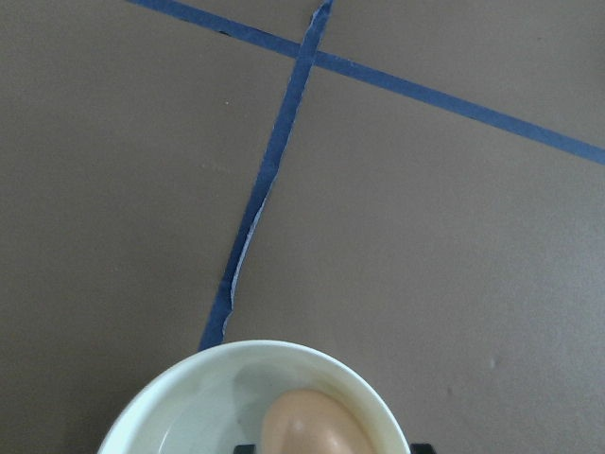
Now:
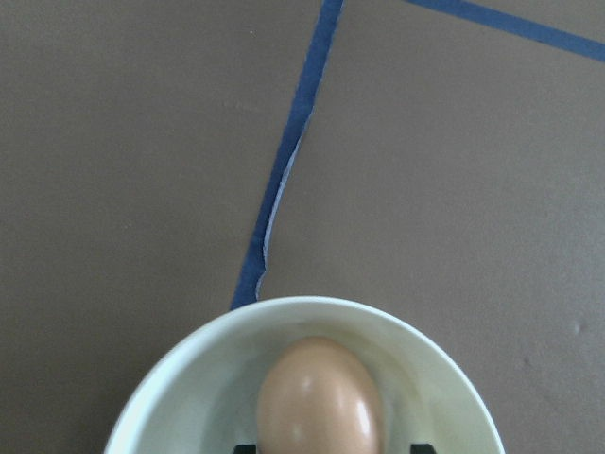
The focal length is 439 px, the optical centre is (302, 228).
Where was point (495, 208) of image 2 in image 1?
[428, 260]
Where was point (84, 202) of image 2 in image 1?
[76, 249]
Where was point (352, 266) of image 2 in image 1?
[306, 308]
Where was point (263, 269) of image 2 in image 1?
[230, 309]
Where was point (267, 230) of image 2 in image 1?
[235, 276]
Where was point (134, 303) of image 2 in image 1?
[118, 337]
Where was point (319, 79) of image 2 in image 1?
[284, 146]
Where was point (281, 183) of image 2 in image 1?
[248, 235]
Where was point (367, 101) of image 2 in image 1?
[324, 166]
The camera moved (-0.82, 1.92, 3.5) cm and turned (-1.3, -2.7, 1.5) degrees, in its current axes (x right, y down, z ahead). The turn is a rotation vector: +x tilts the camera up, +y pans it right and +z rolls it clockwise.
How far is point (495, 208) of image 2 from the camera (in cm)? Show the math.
Same point in image 1: (428, 260)
Lens distortion: small
Without the rotation = (428, 260) rotated by (1.3, 2.7, -1.5) degrees = (451, 247)
Shift in x = 451 − 495 = -44 px
Pixels from centre = 451 − 302 = 149 px
Depth = (focal length × move right − pixels from centre × move ahead) / shift = (439 × (-0.82) − 149 × 3.5) / (-44) = (-359.98 − 521.5) / (-44) = -881.48 / (-44) = 20.0 cm
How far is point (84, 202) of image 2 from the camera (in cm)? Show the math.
Same point in image 1: (76, 249)
Lens distortion: small
Without the rotation = (76, 249) rotated by (1.3, 2.7, -1.5) degrees = (102, 244)
Shift in y = 244 − 202 = 42 px
Pixels from centre = 244 − 228 = 16 px
Depth = (focal length × move down − pixels from centre × move ahead) / shift = (439 × 1.92 − 16 × 3.5) / 42 = (842.88 − 56) / 42 = 786.88 / 42 = 18.7 cm
